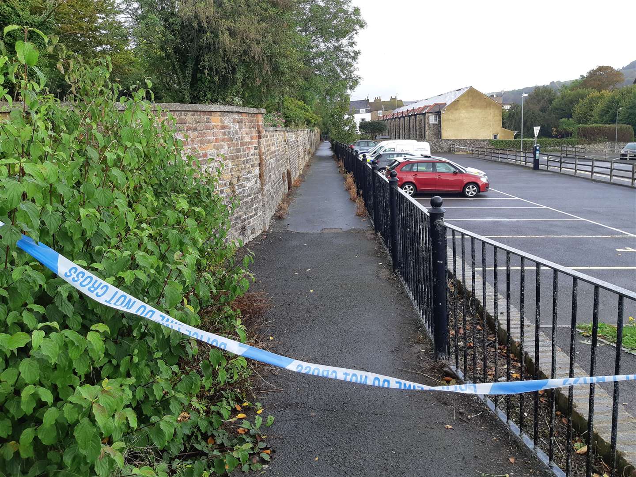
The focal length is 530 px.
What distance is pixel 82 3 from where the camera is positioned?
22.8 metres

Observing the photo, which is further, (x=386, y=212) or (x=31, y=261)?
(x=386, y=212)

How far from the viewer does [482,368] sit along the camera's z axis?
4.52 m

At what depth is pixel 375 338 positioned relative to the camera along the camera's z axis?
5.22 meters

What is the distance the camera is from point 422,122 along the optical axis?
66.7 meters

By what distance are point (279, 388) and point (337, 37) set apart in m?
39.4

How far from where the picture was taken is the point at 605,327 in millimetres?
5855

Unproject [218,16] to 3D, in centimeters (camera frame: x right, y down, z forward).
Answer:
(-233, -521, 1238)

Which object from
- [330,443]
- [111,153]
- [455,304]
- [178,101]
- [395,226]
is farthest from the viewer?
[178,101]

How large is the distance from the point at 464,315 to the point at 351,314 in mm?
2125

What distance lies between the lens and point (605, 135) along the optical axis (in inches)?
2571

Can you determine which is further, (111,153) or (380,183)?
(380,183)

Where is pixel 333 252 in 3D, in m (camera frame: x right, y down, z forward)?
(0.27, 0.24, 9.17)

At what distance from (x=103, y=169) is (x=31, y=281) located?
119 centimetres

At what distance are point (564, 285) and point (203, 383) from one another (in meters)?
6.07

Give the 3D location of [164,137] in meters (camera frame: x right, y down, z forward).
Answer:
(-1.14, -0.75, 3.92)

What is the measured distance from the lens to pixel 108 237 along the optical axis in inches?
98.3

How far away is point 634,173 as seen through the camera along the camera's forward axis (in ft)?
72.8

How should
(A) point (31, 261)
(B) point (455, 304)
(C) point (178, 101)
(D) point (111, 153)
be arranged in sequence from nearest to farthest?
(A) point (31, 261), (D) point (111, 153), (B) point (455, 304), (C) point (178, 101)

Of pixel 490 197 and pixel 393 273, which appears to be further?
pixel 490 197

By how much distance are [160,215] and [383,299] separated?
3.66 meters

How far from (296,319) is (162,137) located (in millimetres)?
2612

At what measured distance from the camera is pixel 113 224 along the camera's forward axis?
256 centimetres
